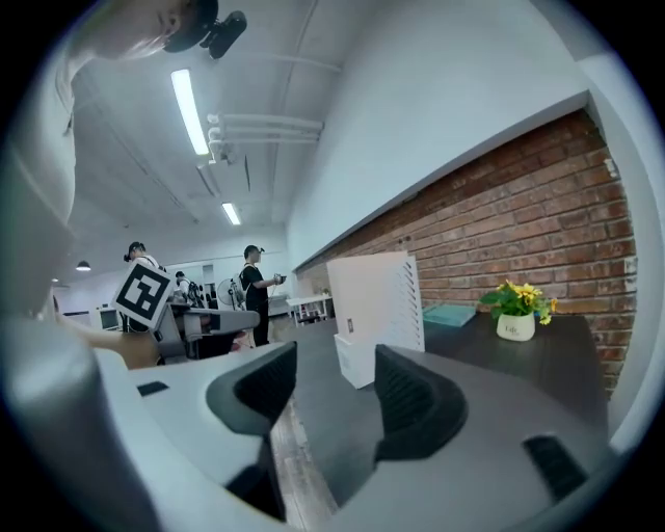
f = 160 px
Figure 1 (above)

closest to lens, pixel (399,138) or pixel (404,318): pixel (404,318)
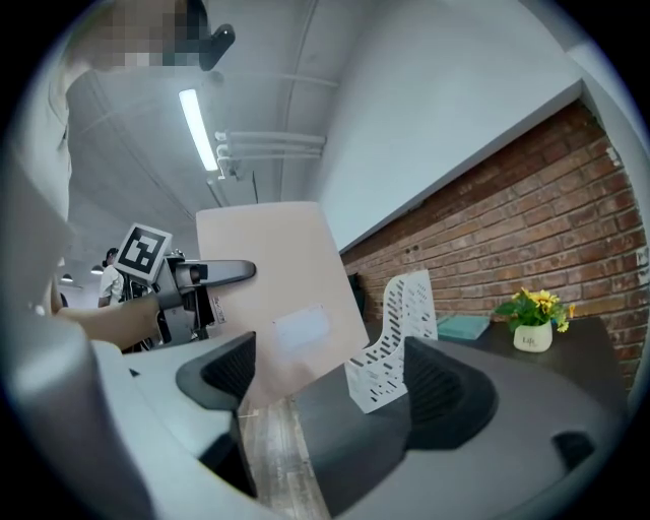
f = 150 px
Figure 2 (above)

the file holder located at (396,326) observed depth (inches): 15.7
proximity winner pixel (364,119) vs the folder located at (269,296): folder located at (269,296)
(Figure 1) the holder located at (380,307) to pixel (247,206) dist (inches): 179.1
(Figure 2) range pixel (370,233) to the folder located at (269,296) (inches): 42.8
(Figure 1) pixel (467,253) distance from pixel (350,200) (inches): 37.3
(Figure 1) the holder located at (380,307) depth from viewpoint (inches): 15.1
